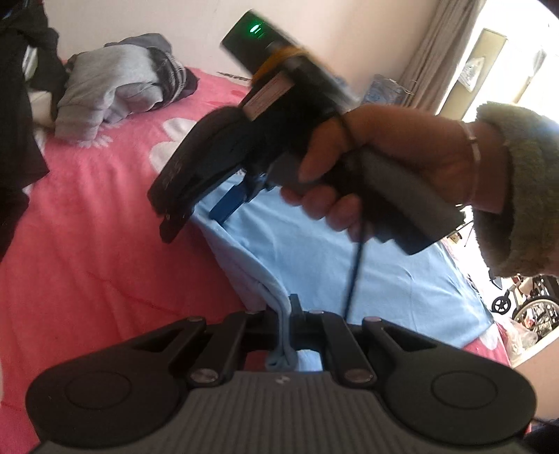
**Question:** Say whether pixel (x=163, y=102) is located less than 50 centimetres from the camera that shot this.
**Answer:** yes

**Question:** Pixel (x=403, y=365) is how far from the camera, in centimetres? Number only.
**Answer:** 6

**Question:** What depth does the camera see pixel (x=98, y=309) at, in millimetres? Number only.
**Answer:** 156

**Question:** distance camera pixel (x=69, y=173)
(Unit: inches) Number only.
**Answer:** 9

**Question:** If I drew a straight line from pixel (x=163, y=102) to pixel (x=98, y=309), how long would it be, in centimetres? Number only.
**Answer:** 37

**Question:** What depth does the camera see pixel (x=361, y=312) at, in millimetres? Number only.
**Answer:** 256

